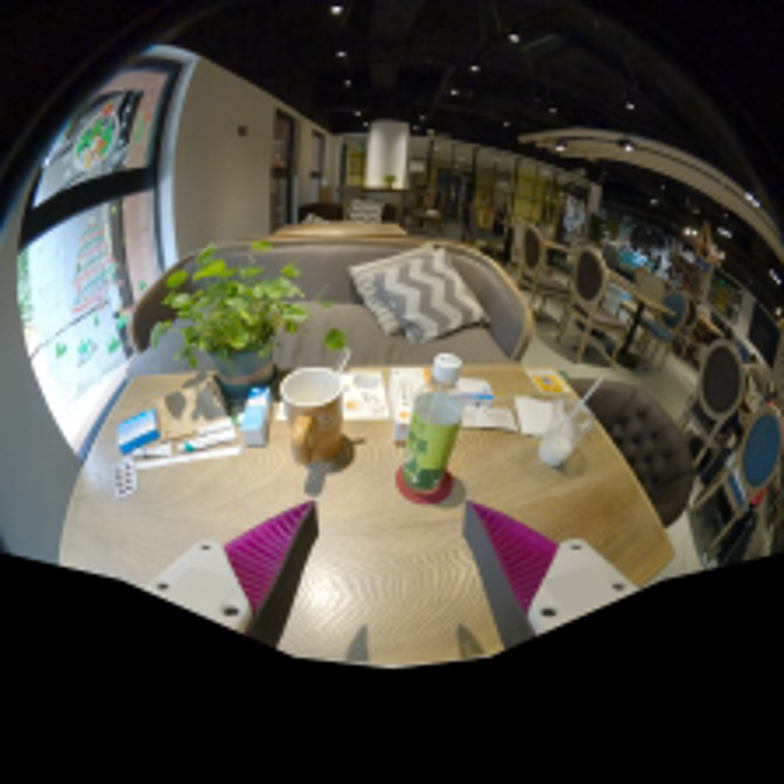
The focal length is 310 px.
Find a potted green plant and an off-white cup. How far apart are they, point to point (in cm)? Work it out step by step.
Potted green plant: pixel (239, 316), depth ≈ 45.2 cm
Off-white cup: pixel (313, 435), depth ≈ 41.6 cm
Difference in the image plane ≈ 23.4 cm
Depth difference = 45.2 - 41.6 = 3.6 cm
Total distance = √(difference in the image plane² + depth difference²) = √(23.4² + 3.6²) = 23.7 cm
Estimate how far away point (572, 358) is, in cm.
248.1
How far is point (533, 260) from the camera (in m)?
2.597
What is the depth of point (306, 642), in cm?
24.7
